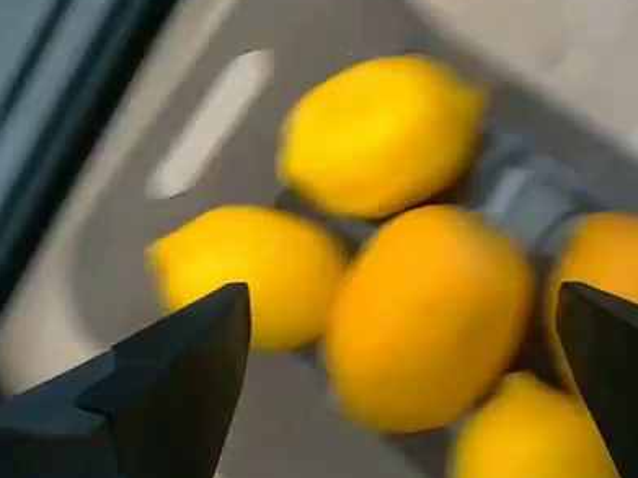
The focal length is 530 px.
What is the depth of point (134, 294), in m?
0.24
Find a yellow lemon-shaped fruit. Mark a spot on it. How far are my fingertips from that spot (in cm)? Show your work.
Where the fingertips would meet: pixel (405, 317), depth ≈ 11.0 cm
Yellow lemon-shaped fruit: pixel (379, 128), depth ≈ 15.9 cm
Forward = object depth - fingertip depth = 15.9 - 11.0 = 4.9 cm
Right of the fingertips ≈ -0.3 cm
Down from the fingertips ≈ -4.8 cm
Distance = sqrt(forward^2 + right^2 + down^2) = sqrt(4.9^2 + (-0.3)^2 + (-4.8)^2) = 6.9 cm
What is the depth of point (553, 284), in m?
0.15
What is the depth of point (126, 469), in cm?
6.1
